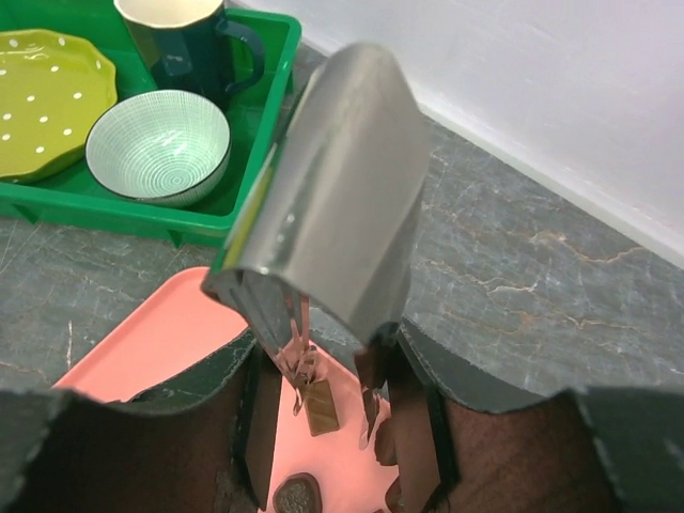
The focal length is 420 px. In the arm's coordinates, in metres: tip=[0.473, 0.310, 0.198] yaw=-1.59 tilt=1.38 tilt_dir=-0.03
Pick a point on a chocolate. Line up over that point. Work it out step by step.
Chocolate: at (297, 496)
Where the gripper would land: (334, 315)
Offset right in the image ≈ -0.013 m
Offset up in the image ≈ -0.057 m
Image right, in the arm's axes = (cos(yaw), sin(yaw)) = (cos(-1.59), sin(-1.59)) = (-0.019, -1.000)
Image up, in the arm's axes = (-sin(yaw), cos(yaw)) = (1.000, -0.019)
Move = offset right × image right + offset up × image up = -0.013 × (-0.019, -1.000) + (-0.057) × (1.000, -0.019) = (-0.057, 0.014) m
Target = tip + move = (0.473, 0.310) + (-0.057, 0.014) = (0.416, 0.324) m
Distance to move = √((-0.057)² + 0.014²) = 0.059 m
Lined up before moving (within 0.02 m)? 0.059 ≥ 0.02, so no
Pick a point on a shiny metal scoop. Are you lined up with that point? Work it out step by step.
Shiny metal scoop: at (324, 230)
Where the gripper would land: (334, 315)
Offset right in the image ≈ -0.007 m
Offset up in the image ≈ -0.010 m (measured parallel to the ground, though from here the point appears above the landing spot)
Image right, in the arm's axes = (cos(yaw), sin(yaw)) = (cos(-1.59), sin(-1.59)) = (-0.019, -1.000)
Image up, in the arm's axes = (-sin(yaw), cos(yaw)) = (1.000, -0.019)
Move = offset right × image right + offset up × image up = -0.007 × (-0.019, -1.000) + (-0.010) × (1.000, -0.019) = (-0.010, 0.007) m
Target = tip + move = (0.473, 0.310) + (-0.010, 0.007) = (0.463, 0.317) m
Distance to move = √((-0.010)² + 0.007²) = 0.012 m
Lined up (within 0.02 m)? 0.012 < 0.02, so yes
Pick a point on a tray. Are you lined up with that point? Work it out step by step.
Tray: at (67, 198)
Where the gripper would land: (334, 315)
Offset right in the image ≈ -0.186 m
Offset up in the image ≈ 0.128 m
Image right, in the arm's axes = (cos(yaw), sin(yaw)) = (cos(-1.59), sin(-1.59)) = (-0.019, -1.000)
Image up, in the arm's axes = (-sin(yaw), cos(yaw)) = (1.000, -0.019)
Move = offset right × image right + offset up × image up = -0.186 × (-0.019, -1.000) + 0.128 × (1.000, -0.019) = (0.132, 0.184) m
Target = tip + move = (0.473, 0.310) + (0.132, 0.184) = (0.605, 0.494) m
Distance to move = √(0.132² + 0.184²) = 0.226 m
Lined up (within 0.02 m)? 0.226 ≥ 0.02, so no
